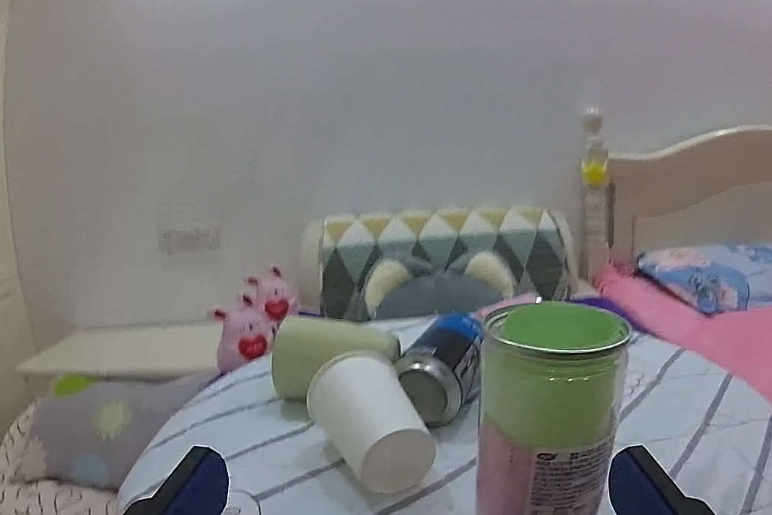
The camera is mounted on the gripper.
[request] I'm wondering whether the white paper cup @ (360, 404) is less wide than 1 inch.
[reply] no
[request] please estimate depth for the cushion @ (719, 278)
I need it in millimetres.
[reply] 1043 millimetres
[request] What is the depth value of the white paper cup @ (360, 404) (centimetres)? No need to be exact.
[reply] 30 centimetres
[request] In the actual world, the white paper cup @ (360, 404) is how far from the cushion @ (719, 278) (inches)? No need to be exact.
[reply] 45 inches
